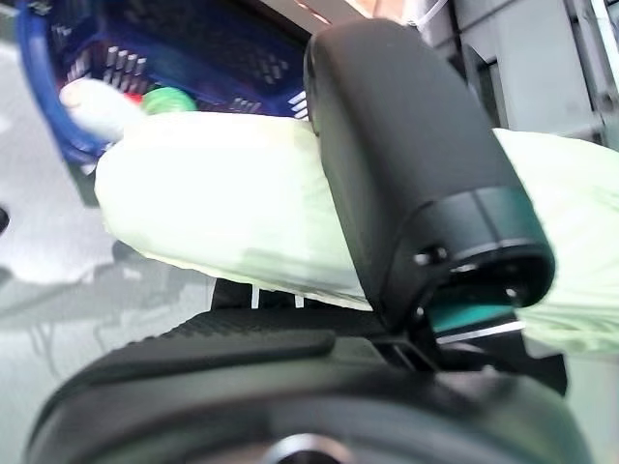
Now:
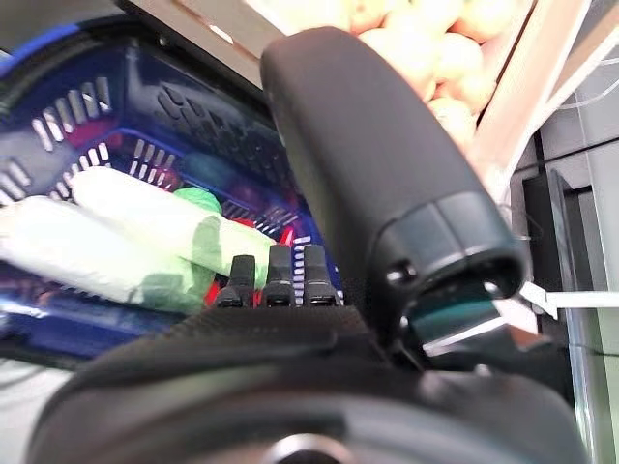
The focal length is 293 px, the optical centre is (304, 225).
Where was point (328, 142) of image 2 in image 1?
moved
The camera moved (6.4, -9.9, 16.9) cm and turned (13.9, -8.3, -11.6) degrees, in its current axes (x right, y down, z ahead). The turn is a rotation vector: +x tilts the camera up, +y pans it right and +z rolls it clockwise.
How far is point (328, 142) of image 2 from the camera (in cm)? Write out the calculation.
In image 1: it moved, so can't triangulate
Estimated depth ≈ 6.7 cm
